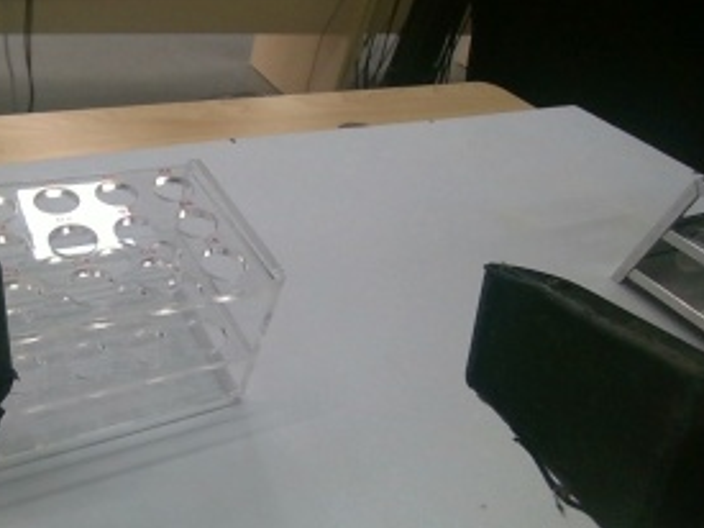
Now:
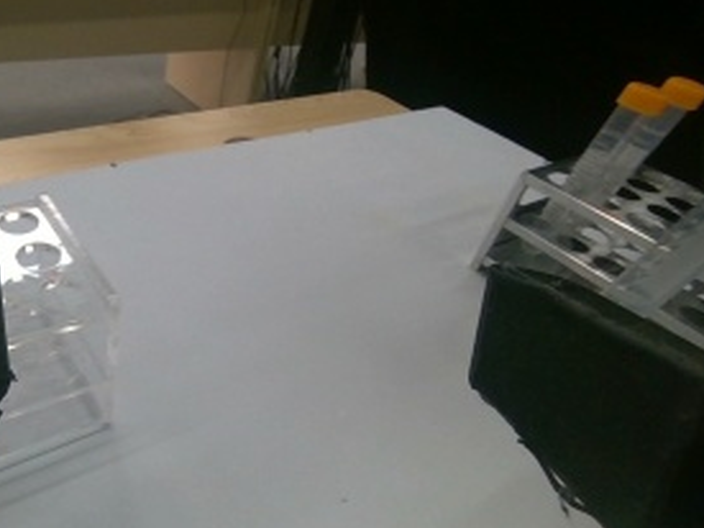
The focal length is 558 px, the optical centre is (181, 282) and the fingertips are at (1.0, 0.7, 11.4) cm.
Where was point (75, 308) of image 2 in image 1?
[238, 279]
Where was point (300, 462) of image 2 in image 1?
[435, 460]
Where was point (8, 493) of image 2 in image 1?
[135, 458]
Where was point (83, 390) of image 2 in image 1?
[222, 363]
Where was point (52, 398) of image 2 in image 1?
[193, 367]
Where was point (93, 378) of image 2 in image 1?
[233, 351]
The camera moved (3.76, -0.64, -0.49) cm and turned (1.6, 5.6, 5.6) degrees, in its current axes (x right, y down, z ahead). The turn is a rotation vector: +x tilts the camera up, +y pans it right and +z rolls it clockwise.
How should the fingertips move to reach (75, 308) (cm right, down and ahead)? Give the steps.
In image 1: (238, 279)
Lens distortion: small
Corrected for the turn = (238, 279) rotated by (-1.6, -5.6, -5.6) degrees = (184, 292)
Shift in x = 184 − 75 = 109 px
Pixels from centre = 184 − 181 = 3 px
Depth = (focal length × move right − pixels from centre × move ahead) / shift = (558 × 3.76 − 3 × (-0.49)) / 109 = (2098.08 − (-1.47)) / 109 = 2099.55 / 109 = 19.3 cm
Right of the camera = (x − centre x) × depth / focal length = (75 − 181) × 19.3 / 558 = -3.7 cm
Down from the camera = (y − centre y) × depth / focal length = (308 − 282) × 19.3 / 558 = 0.9 cm
From the fingertips = (right, down, depth) − fingertips = (-3.7, 0.9, 19.3) − (1.0, 0.7, 11.4) = (-4.7, 0.2, 7.9) cm
If I closed now, would that point be between the fingertips? no
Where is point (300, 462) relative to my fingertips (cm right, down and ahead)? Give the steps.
In image 1: (435, 460)
Lens distortion: small
Corrected for the turn = (435, 460) rotated by (-1.6, -5.6, -5.6) degrees = (390, 448)
Shift in x = 390 − 300 = 90 px
Pixels from centre = 390 − 181 = 209 px
Depth = (focal length × move right − pixels from centre × move ahead) / shift = (558 × 3.76 − 209 × (-0.49)) / 90 = (2098.08 − (-102.41)) / 90 = 2200.49 / 90 = 24.4 cm
Right of the camera = (x − centre x) × depth / focal length = (300 − 181) × 24.4 / 558 = 5.2 cm
Down from the camera = (y − centre y) × depth / focal length = (462 − 282) × 24.4 / 558 = 7.9 cm
From the fingertips = (right, down, depth) − fingertips = (5.2, 7.9, 24.4) − (1.0, 0.7, 11.4) = (4.2, 7.2, 13.0) cm
If I closed now, would that point be between the fingertips? no
